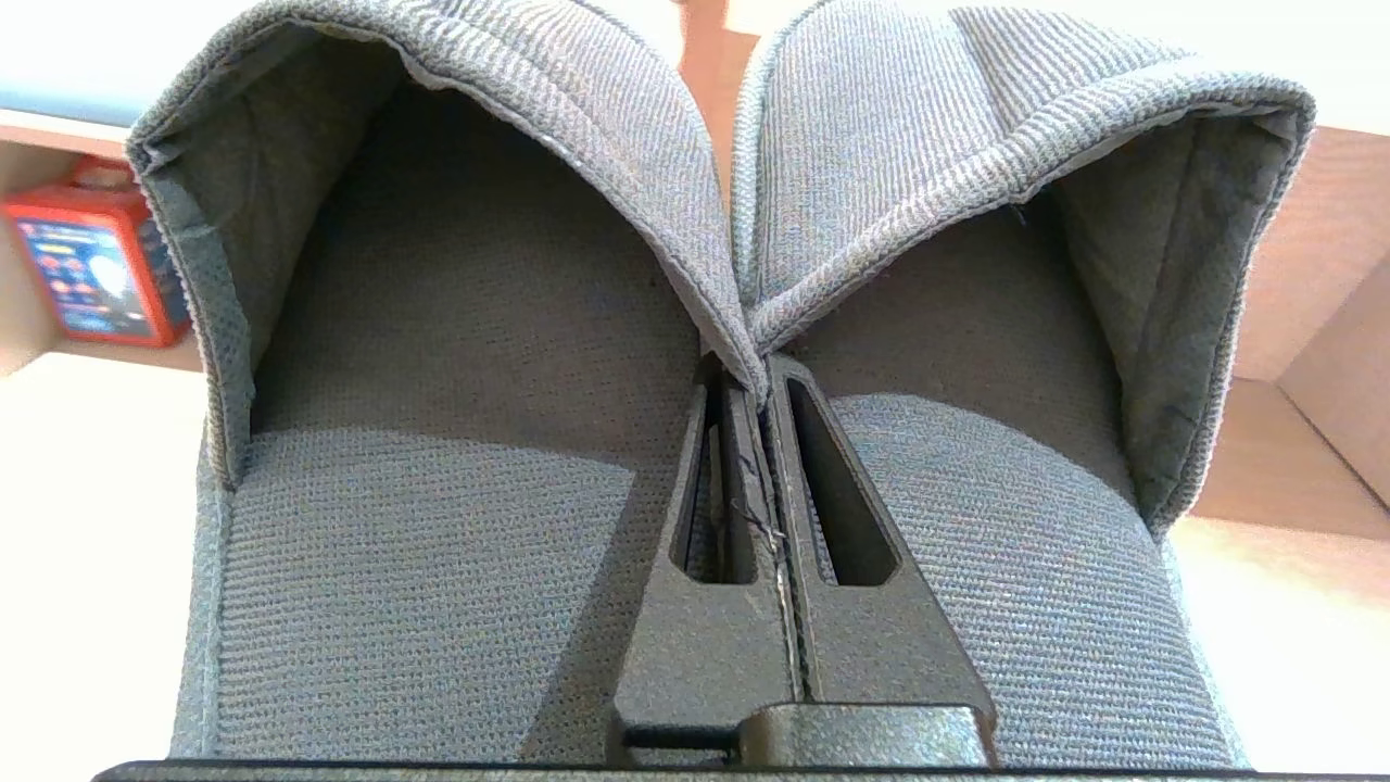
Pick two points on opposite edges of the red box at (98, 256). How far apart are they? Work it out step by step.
Physical span ≈ 22.1 cm
Opposite edges: (65, 183), (139, 345)
Span in the image = √((139 - 65)² + (345 - 183)²) = 178 px
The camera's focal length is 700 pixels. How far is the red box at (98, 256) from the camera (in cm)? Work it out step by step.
Distance = focal length × physical span / span in the image = 700 × 22.1 / 178 = 86.9 cm
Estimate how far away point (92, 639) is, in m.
0.71
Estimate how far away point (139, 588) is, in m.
0.76
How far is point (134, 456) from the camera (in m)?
0.88
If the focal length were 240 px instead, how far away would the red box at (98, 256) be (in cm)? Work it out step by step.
Distance = focal length × physical span / span in the image = 240 × 22.1 / 178 = 29.8 cm
